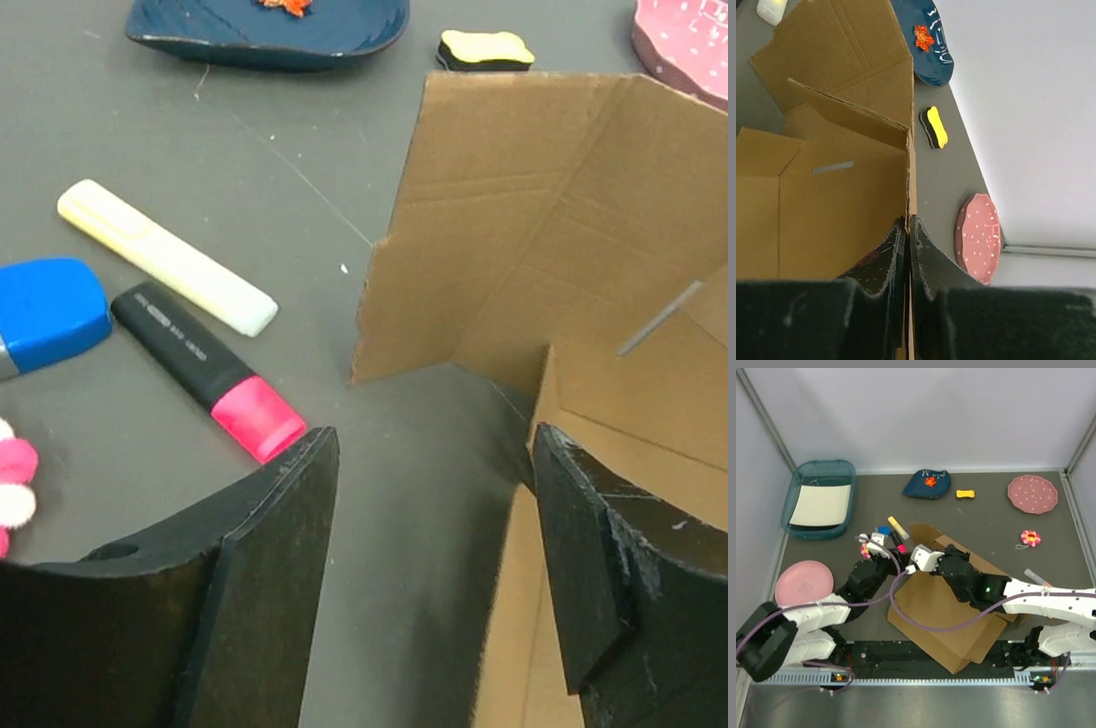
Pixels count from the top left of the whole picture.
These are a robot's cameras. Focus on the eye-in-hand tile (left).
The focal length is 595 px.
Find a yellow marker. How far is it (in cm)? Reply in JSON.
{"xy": [165, 277], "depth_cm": 28.5}
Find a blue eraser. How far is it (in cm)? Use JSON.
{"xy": [28, 311], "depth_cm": 24.4}
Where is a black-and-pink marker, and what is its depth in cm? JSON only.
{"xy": [210, 372], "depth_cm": 25.8}
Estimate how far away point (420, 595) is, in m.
0.250
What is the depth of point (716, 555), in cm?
7.0
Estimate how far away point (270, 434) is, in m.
0.252
